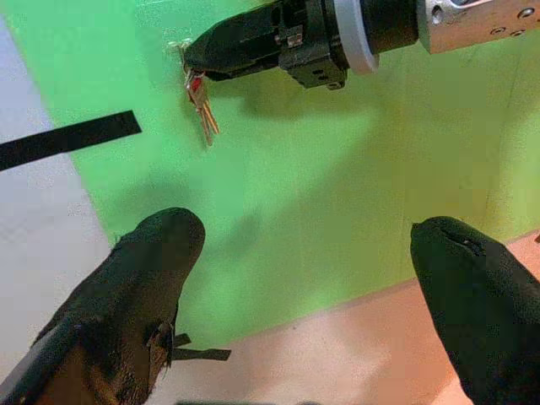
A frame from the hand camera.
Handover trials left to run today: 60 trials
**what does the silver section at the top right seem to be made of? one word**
Metal

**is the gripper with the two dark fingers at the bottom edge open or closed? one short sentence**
The gripper is open.

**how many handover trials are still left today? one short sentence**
There are 60 trials left today.

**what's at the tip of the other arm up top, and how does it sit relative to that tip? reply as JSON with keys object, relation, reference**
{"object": "keys", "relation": "at the tip of", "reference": "black gripper of the other arm"}

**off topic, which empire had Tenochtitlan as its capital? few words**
The Aztec Empire

**Less than 5.7 in between the lens and the keys at <200, 105>?**
No.

